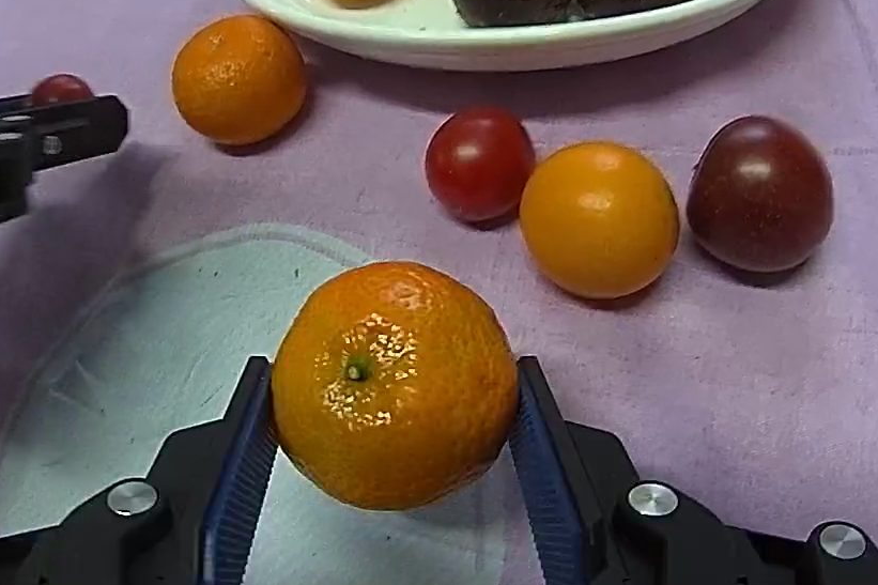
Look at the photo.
If someone said the dark red tomato at <483, 152> is nearer the camera than the orange fruit at <394, 369>, would they be wrong or right? wrong
If a banner gradually covered the image from the top down, which of the orange fruit at <394, 369> or the dark red tomato at <483, 152> would be hidden first? the dark red tomato
If this image were a map with north pointing down, which of the orange fruit at <394, 369> or the dark red tomato at <483, 152> would lie further north? the orange fruit
